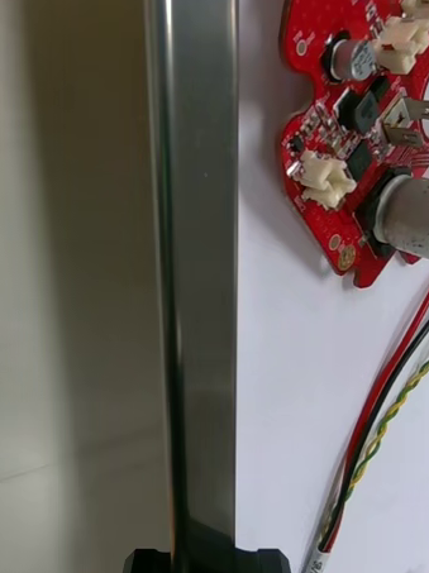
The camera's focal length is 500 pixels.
Prompt: I'm wondering how far the shiny rectangular metal tray at pixel (x=195, y=233) is from the spot at pixel (x=349, y=388). Measure in inches. Just the number.
Response: 5.6

Prompt: I'm wondering how far the spot at pixel (x=322, y=281) is from the spot at pixel (x=187, y=82). Measure in inches. Just the number.
Response: 4.5

Prompt: I'm wondering how far the spot at pixel (x=79, y=495) is from the spot at pixel (x=141, y=455). Measure in inches. Just the number.
Response: 0.8

Prompt: I'm wondering how far the spot at pixel (x=65, y=433) is from the spot at pixel (x=184, y=507). Measure in inches. Just the number.
Response: 2.3

Prompt: How far away does the spot at pixel (x=141, y=455) sit from the point where this was shot? Measure in inches. Just the number.
Response: 5.8

Prompt: The shiny rectangular metal tray at pixel (x=195, y=233) — depth? Measure in inches. Just the number.
Response: 2.9

Prompt: Is the spot at pixel (x=79, y=495) further away from the camera than the spot at pixel (x=322, y=281)? Return a boolean.
Response: false

Prompt: What is the distance between the camera and the spot at pixel (x=187, y=82)? Measure in inches. Just the number.
Response: 2.7

